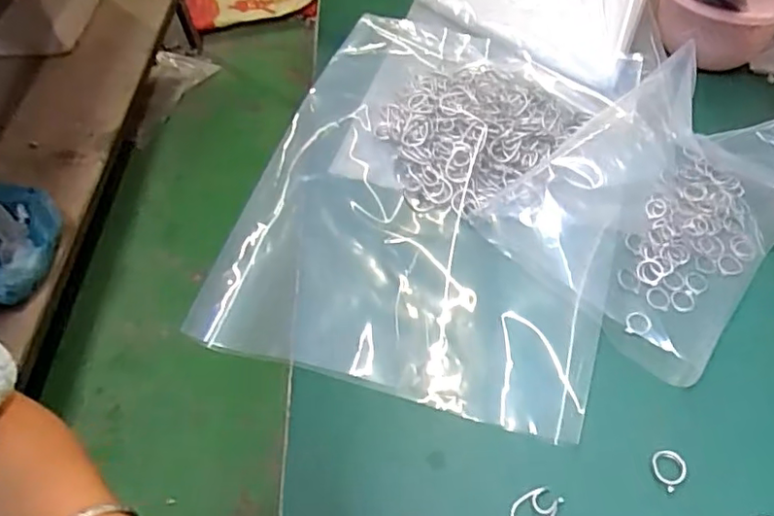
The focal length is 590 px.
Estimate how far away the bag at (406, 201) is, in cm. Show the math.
Opposite edges: (194, 300), (587, 409)
Actual size ≈ 34.5 cm
Apparent size = √((587 - 194)² + (409 - 300)²) = 408 px
Distance = focal length · actual size / apparent size = 590 · 34.5 / 408 = 49.9 cm
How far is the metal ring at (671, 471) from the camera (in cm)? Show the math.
Opposite edges: (669, 449), (669, 493)
Actual size ≈ 2.7 cm
Apparent size = 493 - 449 = 44 px
Distance = focal length · actual size / apparent size = 590 · 2.7 / 44 = 36.2 cm
